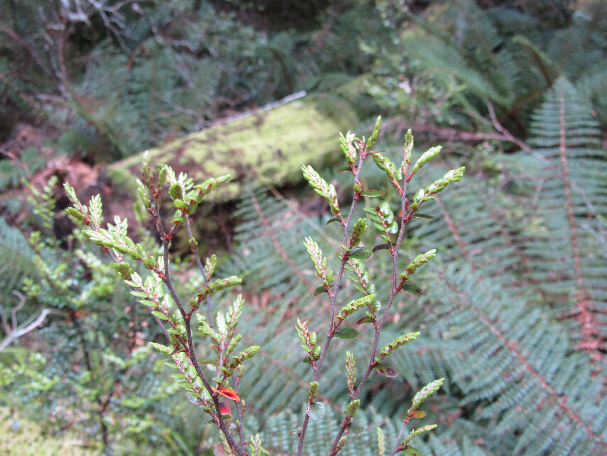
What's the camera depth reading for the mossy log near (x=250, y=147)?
About 237 cm.

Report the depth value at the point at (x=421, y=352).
About 123 cm.

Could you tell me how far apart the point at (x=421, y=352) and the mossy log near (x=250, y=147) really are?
About 148 cm.

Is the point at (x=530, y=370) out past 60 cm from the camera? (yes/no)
Yes.

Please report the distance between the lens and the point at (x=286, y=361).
About 127 cm.

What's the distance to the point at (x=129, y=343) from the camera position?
About 125 cm.

